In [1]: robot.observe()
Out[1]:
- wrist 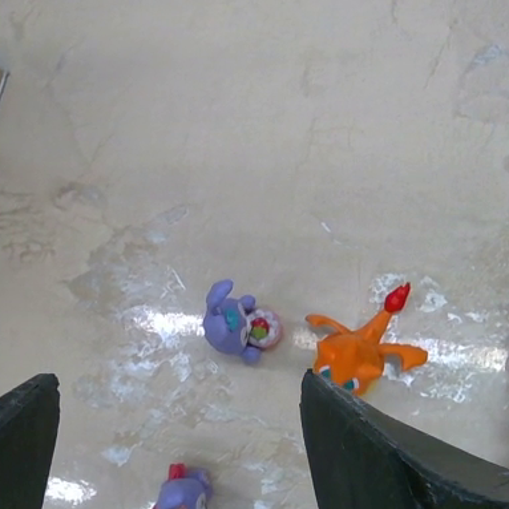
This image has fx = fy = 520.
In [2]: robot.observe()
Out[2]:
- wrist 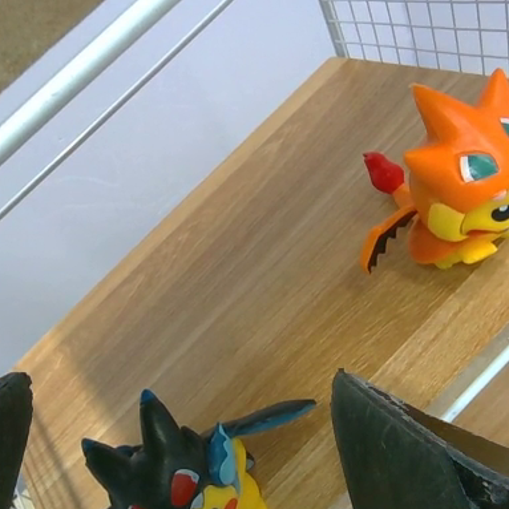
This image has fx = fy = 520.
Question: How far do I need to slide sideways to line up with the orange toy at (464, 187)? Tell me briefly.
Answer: I'd say 3.7 inches to the right.

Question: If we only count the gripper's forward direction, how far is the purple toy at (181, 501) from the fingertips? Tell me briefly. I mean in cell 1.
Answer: About 1.1 inches along the axis.

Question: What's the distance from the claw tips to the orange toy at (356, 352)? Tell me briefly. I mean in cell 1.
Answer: I estimate 6.8 inches.

